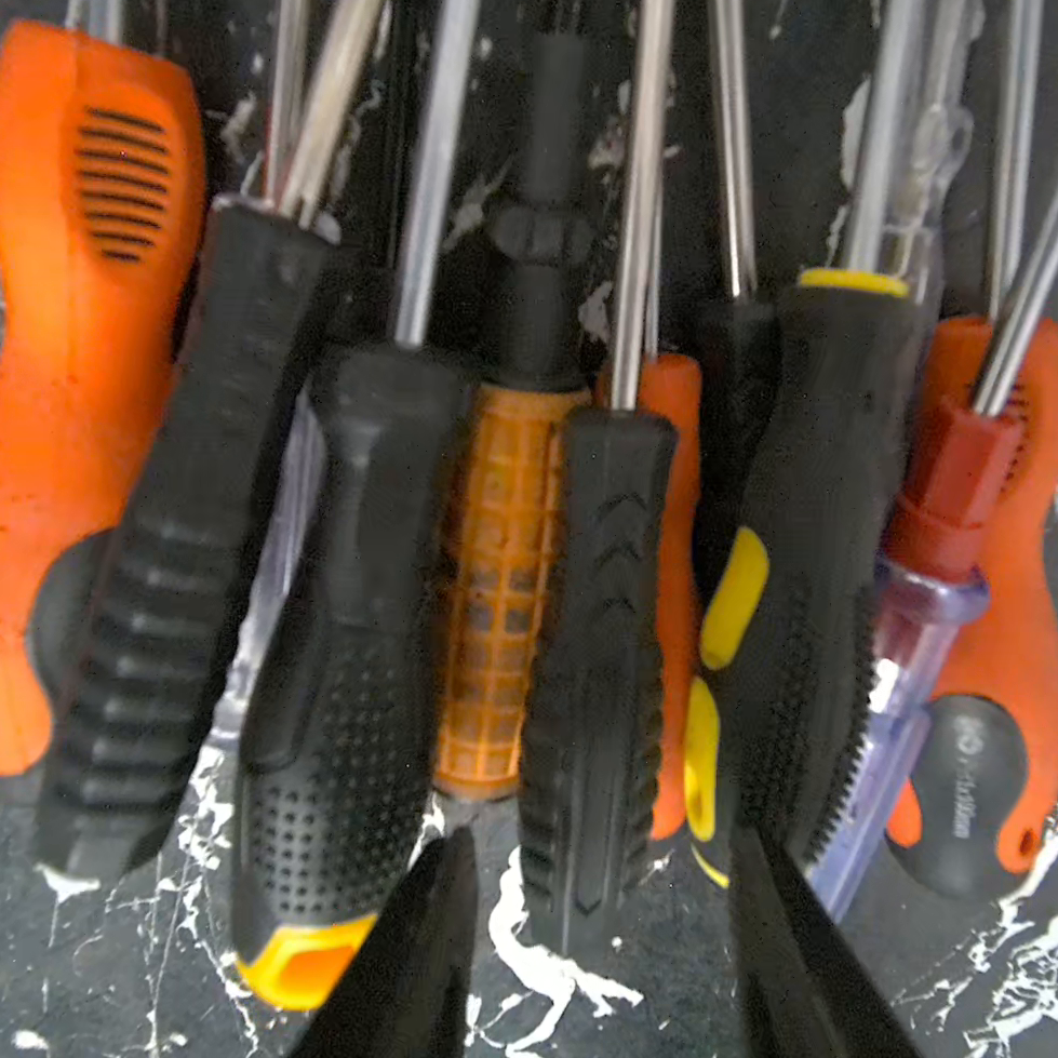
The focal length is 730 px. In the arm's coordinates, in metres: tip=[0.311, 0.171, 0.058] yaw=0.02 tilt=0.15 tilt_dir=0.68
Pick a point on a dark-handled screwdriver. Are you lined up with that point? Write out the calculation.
Dark-handled screwdriver: at (179, 556)
Going straight down, the gripper lands at: (608, 828)
Gap right in the image ≈ -0.048 m
Gap up in the image ≈ 0.043 m
Image right, in the arm's axes = (cos(yaw), sin(yaw)) = (cos(0.02), sin(0.02)) = (1.000, 0.020)
Image up, in the arm's axes = (-sin(yaw), cos(yaw)) = (-0.020, 1.000)
Move = gap right × image right + gap up × image up = -0.048 × (1.000, 0.020) + 0.043 × (-0.020, 1.000) = (-0.049, 0.042) m
Target = tip + move = (0.311, 0.171) + (-0.049, 0.042) = (0.262, 0.213) m
Distance to move = √((-0.049)² + 0.042²) = 0.065 m
Lined up (within 0.02 m)? 0.065 ≥ 0.02, so no
